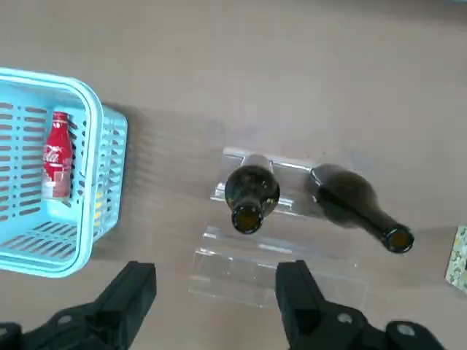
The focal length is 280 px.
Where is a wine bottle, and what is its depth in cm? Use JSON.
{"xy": [252, 186], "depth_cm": 33.1}
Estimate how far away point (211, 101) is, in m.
0.578
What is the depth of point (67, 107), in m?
0.601
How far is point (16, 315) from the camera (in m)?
0.677
